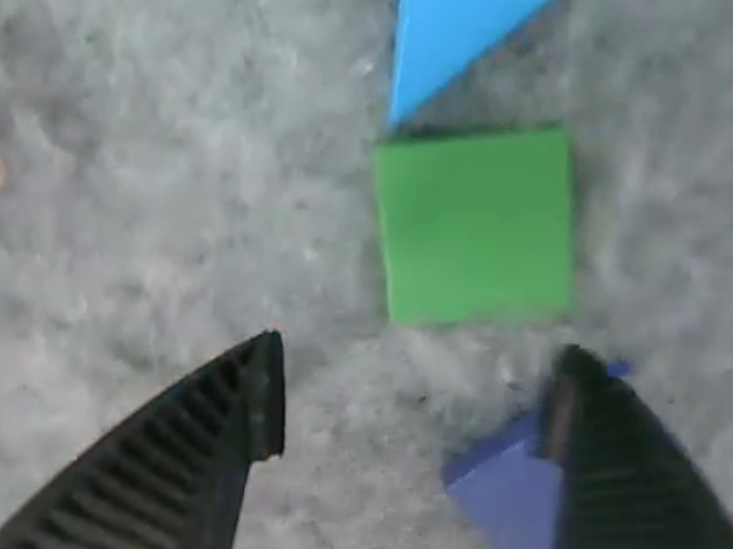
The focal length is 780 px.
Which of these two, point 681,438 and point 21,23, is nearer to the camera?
point 21,23

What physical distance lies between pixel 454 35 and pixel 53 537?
100 mm

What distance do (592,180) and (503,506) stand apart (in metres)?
0.078

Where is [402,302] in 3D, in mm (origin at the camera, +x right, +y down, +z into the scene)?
(7, 6, 158)

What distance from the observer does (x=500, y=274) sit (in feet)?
0.509

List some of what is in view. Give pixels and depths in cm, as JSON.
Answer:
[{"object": "dark blue triangle", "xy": [512, 495], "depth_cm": 18.3}, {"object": "green square", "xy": [475, 225], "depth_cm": 15.2}]

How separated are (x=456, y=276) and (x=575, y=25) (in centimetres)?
5.2

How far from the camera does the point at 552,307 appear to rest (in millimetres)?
159

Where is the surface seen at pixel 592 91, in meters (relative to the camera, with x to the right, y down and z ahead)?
(0.043, -0.035, 0.149)

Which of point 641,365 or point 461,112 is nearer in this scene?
point 461,112

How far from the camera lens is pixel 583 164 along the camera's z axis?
155mm

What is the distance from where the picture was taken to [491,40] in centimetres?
13.8

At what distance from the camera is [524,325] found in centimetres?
17.1

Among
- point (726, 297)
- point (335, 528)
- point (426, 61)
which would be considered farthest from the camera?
point (335, 528)

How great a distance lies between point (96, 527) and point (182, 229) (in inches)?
3.21

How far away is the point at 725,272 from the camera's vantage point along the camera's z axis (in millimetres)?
167

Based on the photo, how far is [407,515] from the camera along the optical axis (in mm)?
192

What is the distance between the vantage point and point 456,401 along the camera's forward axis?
7.03 inches
